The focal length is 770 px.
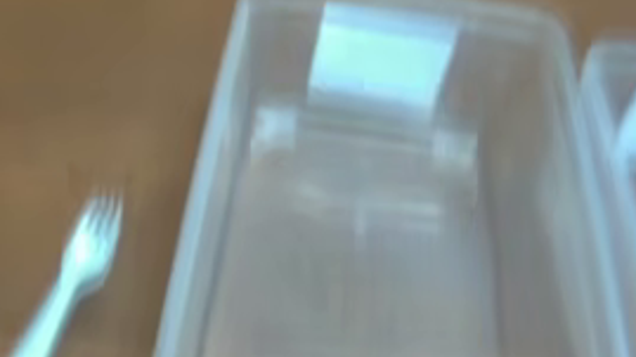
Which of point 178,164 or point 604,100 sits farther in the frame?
point 178,164

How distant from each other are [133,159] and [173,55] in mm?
106

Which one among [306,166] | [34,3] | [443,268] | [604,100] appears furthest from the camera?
[34,3]

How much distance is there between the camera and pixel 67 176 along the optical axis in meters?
0.47

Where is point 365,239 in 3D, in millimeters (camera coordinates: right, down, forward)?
(26, 37, 472)

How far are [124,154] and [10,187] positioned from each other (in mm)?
76

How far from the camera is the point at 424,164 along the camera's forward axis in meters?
0.52

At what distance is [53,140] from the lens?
48.6 cm

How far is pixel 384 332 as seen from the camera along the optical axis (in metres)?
0.43

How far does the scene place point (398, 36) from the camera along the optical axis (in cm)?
45.5

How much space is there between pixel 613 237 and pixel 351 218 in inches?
5.70

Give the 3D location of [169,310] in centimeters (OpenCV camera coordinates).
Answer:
(-7.1, 6.3, 35.9)

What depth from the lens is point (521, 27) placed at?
0.46m

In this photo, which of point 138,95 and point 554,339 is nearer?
point 554,339

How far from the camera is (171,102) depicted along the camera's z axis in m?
0.53

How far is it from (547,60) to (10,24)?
372mm

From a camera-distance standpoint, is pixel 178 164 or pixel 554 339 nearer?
pixel 554 339

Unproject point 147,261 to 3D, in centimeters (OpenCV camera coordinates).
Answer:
(-9.9, 4.8, 43.7)

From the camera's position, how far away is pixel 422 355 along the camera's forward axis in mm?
427

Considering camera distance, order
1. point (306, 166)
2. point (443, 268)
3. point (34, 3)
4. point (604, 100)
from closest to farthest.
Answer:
1. point (604, 100)
2. point (443, 268)
3. point (306, 166)
4. point (34, 3)

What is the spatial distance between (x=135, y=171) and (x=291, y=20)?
137 mm

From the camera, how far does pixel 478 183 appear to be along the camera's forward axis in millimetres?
516

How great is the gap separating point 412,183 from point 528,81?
91 millimetres
